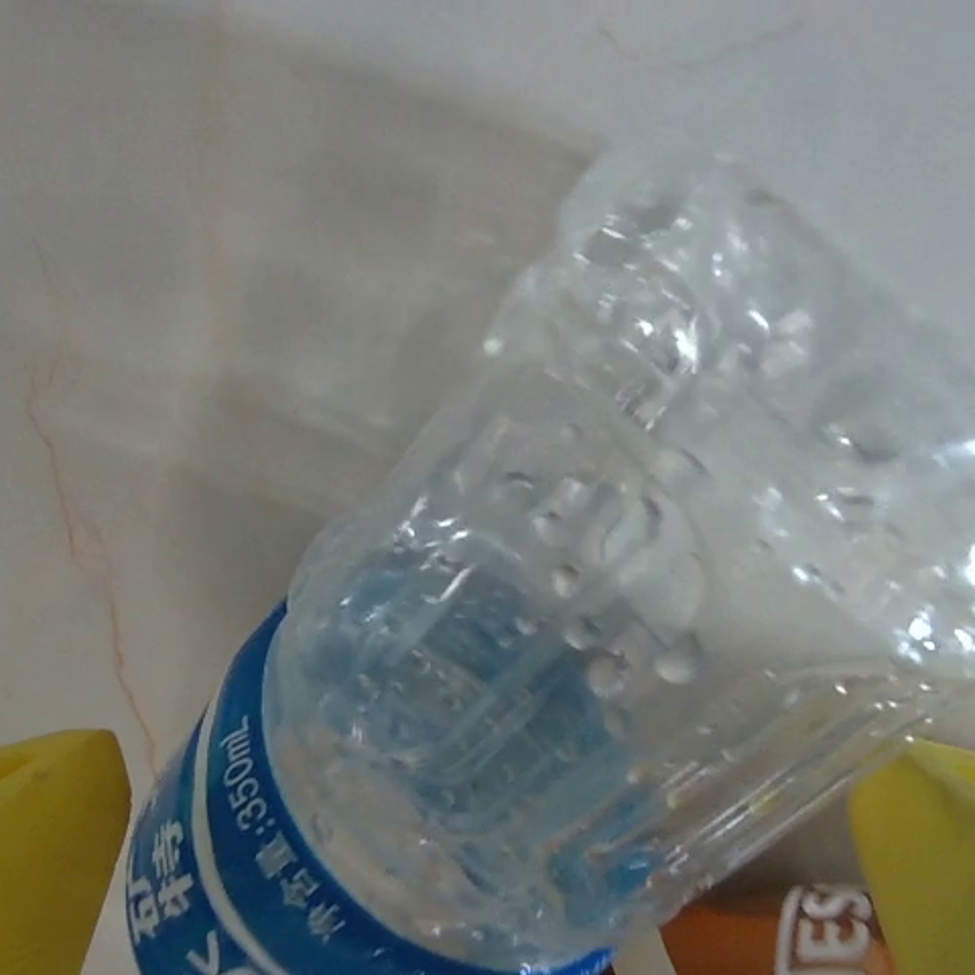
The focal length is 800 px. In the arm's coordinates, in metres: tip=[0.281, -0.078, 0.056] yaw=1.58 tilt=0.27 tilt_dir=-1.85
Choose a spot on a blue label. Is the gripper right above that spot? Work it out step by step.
Blue label: pixel (228, 888)
Spot straight below the gripper: (491, 773)
Gap right in the image ≈ -0.027 m
Gap up in the image ≈ -0.009 m
Image right, in the arm's axes = (cos(yaw), sin(yaw)) = (cos(1.58), sin(1.58)) = (-0.009, 1.000)
Image up, in the arm's axes = (-sin(yaw), cos(yaw)) = (-1.000, -0.009)
Move = gap right · image right + gap up · image up = -0.027 · (-0.009, 1.000) + (-0.009) · (-1.000, -0.009) = (0.009, -0.027) m
Goal = tip + move = (0.281, -0.078) + (0.009, -0.027) = (0.290, -0.105) m
Length of the move = √(0.009² + (-0.027)²) = 0.028 m
Lined up (within 0.02 m)? 0.028 ≥ 0.02, so no
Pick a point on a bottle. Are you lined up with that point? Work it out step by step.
Bottle: pixel (724, 527)
Spot straight below the gripper: (491, 773)
Gap right in the image ≈ 0.023 m
Gap up in the image ≈ 0.027 m
Image right, in the arm's axes = (cos(yaw), sin(yaw)) = (cos(1.58), sin(1.58)) = (-0.009, 1.000)
Image up, in the arm's axes = (-sin(yaw), cos(yaw)) = (-1.000, -0.009)
Move = gap right · image right + gap up · image up = 0.023 · (-0.009, 1.000) + 0.027 · (-1.000, -0.009) = (-0.027, 0.023) m
Goal = tip + move = (0.281, -0.078) + (-0.027, 0.023) = (0.254, -0.055) m
Length of the move = √((-0.027)² + 0.023²) = 0.035 m
Lined up (within 0.02 m)? 0.035 ≥ 0.02, so no
